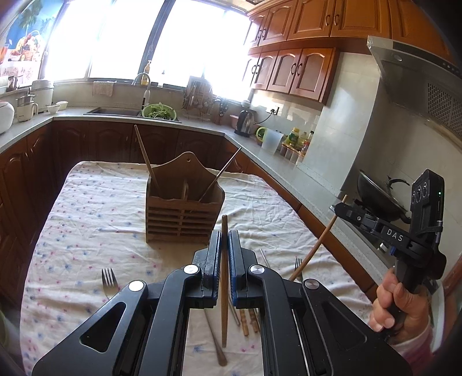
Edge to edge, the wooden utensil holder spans 14 cm.
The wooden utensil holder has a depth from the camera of 33 cm.
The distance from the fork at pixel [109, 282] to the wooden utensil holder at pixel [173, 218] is 17 cm.
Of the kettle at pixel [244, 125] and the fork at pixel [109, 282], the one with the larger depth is the kettle.
